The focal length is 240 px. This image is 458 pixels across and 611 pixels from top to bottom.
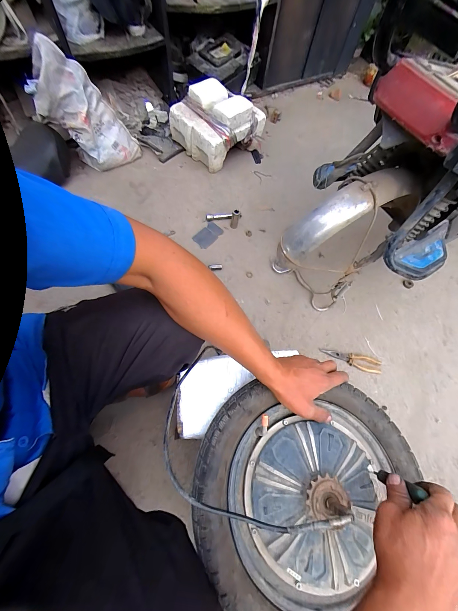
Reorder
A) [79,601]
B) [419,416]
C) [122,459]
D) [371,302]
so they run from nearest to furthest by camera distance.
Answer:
[79,601] < [122,459] < [419,416] < [371,302]

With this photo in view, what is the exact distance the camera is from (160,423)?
670 millimetres

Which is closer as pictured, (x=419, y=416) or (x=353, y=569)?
(x=353, y=569)

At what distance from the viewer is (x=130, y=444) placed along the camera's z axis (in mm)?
646

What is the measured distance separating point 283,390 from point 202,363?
0.560 feet

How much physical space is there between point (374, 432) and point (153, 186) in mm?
1112

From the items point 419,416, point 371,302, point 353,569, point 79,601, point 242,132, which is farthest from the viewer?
point 242,132

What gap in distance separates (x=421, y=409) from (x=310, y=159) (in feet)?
3.945

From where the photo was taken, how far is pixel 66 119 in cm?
82.1

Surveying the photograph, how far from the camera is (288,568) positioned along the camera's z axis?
0.332 m

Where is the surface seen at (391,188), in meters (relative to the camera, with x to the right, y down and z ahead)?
(0.342, -0.247, 0.514)

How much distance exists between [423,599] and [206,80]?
63.35 inches

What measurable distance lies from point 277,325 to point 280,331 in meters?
0.023

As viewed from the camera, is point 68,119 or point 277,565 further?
point 68,119

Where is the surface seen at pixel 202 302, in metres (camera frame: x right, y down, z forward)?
(-0.034, -0.004, 0.308)

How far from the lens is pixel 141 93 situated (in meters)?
1.186

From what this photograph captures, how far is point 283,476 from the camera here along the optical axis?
0.363m

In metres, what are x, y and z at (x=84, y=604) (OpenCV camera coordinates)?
(-0.162, 0.336, 0.275)

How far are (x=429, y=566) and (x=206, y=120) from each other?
1.378 meters

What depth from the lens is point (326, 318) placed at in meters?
0.859

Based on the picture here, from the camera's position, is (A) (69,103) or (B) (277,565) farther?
(A) (69,103)

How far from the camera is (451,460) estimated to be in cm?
71.4

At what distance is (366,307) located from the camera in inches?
34.98
